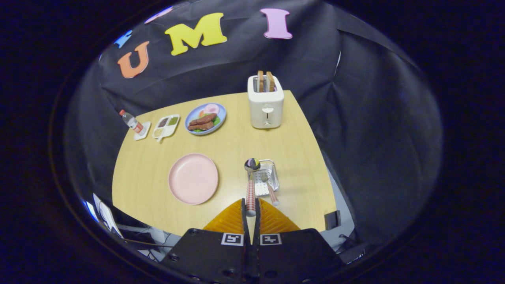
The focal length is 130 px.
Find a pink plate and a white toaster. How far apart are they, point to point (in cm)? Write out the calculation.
Pink plate: pixel (193, 178), depth: about 39.4 cm
White toaster: pixel (266, 103), depth: about 39.1 cm
Offset in the image plane: about 38.4 cm
Depth offset = 39.4 - 39.1 = 0.3 cm
Straight-line distance = sqrt(offset in the image plane^2 + depth offset^2) = sqrt(38.4^2 + 0.3^2) = 38.4 cm
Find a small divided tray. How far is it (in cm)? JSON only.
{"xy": [166, 126], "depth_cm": 52.9}
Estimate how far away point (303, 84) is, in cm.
72.6
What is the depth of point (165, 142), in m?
0.499
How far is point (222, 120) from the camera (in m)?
0.521
